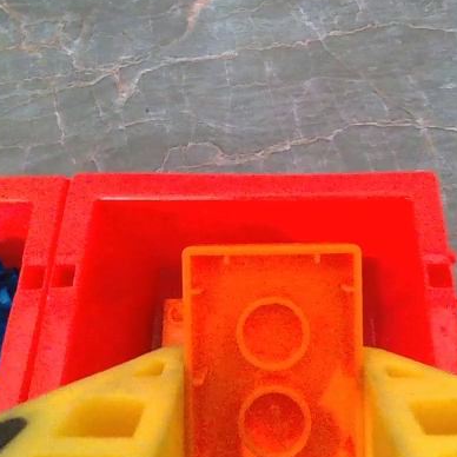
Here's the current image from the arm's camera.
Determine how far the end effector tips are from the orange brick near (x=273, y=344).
0.010 metres
